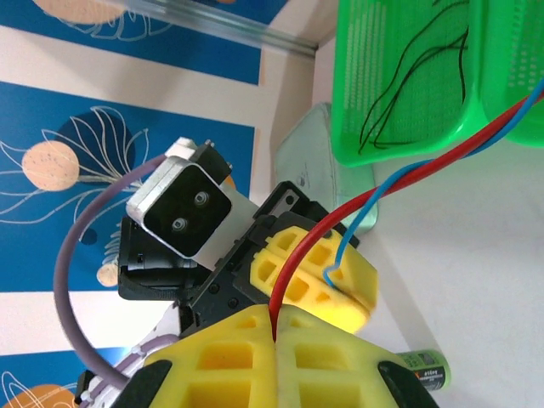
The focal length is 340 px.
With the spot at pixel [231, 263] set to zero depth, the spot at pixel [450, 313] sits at 25 cm.
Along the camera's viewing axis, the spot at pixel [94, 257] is 72 cm out.
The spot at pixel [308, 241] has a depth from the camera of 10 cm.
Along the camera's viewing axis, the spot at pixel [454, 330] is 44 cm out.
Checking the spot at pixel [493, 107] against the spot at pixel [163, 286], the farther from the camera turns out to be the spot at pixel [493, 107].
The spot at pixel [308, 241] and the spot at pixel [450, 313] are 44 cm apart.
